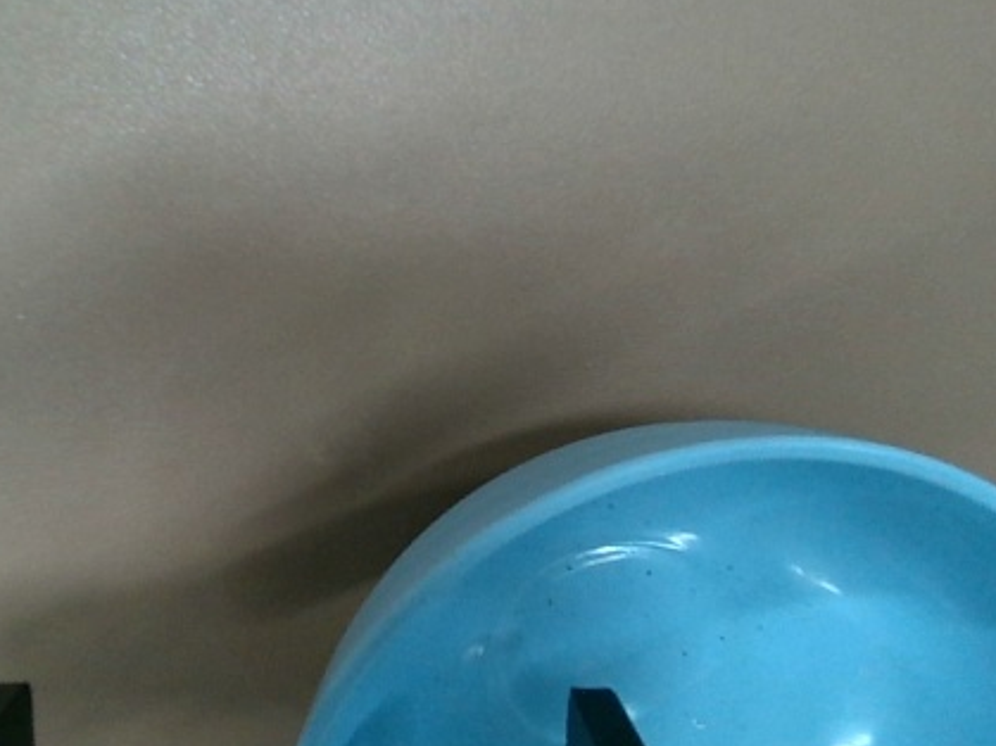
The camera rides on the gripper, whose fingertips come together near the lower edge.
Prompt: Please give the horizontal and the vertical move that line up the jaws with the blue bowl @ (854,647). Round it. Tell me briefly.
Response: Adjust 10 centimetres right and 1 centimetre up.

